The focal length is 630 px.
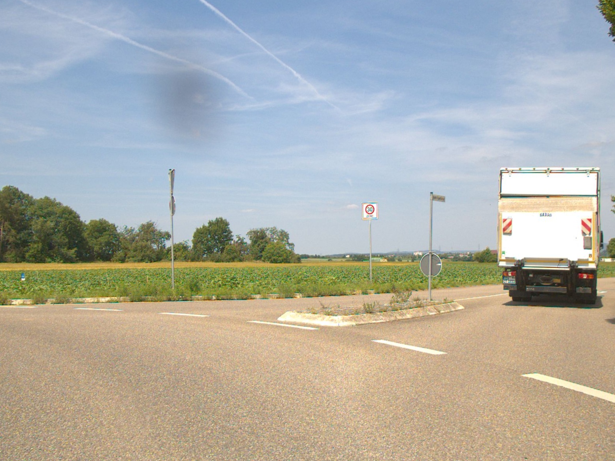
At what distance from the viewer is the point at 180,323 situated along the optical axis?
483 inches

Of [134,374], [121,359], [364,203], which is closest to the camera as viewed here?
[134,374]

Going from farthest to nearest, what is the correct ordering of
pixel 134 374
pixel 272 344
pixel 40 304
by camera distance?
1. pixel 40 304
2. pixel 272 344
3. pixel 134 374

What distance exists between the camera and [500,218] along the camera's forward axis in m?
17.4

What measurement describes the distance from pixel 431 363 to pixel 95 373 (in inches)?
163

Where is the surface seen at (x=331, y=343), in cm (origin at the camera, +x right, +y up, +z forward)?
(36, -165, 976)

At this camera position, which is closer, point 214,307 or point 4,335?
point 4,335

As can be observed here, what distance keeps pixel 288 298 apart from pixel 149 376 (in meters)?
13.4

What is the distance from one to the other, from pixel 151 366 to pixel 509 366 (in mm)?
4382

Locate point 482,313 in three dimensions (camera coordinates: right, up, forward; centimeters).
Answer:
(413, -187, 1500)

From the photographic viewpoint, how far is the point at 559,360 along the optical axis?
27.3 ft

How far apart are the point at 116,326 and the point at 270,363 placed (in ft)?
15.8

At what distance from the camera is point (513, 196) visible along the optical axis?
18.1 meters

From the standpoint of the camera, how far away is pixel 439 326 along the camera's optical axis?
12233 millimetres

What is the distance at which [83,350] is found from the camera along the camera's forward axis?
8.66 metres

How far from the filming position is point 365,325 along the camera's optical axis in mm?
12315

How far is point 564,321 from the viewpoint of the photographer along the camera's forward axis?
13.1m

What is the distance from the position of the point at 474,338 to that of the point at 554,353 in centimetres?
171

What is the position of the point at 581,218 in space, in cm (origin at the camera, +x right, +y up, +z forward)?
(711, 31, 1653)

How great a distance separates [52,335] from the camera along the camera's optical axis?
34.1ft

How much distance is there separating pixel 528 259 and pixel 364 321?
672 centimetres

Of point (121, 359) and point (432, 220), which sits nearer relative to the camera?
point (121, 359)
